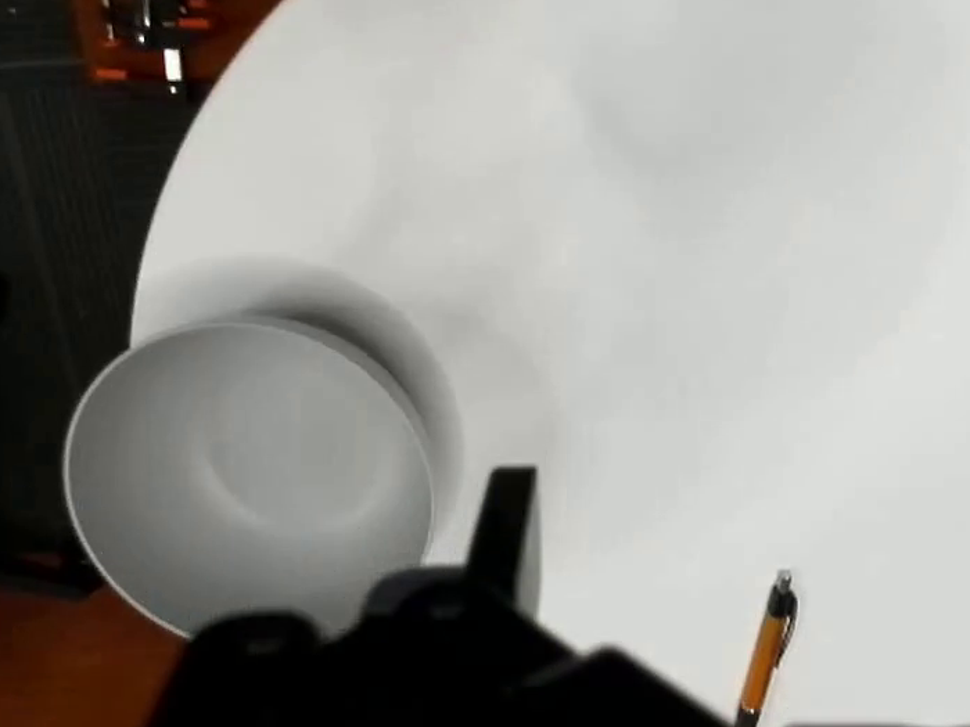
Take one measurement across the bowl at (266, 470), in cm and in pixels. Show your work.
Actual span ~ 16.4 cm
Edge pixels: (64, 484), (431, 470)
Span in pixels = sqrt((431 - 64)**2 + (484 - 470)**2) = 367 px
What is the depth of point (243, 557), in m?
0.529
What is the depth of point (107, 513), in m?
0.480
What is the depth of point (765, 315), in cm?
51.1
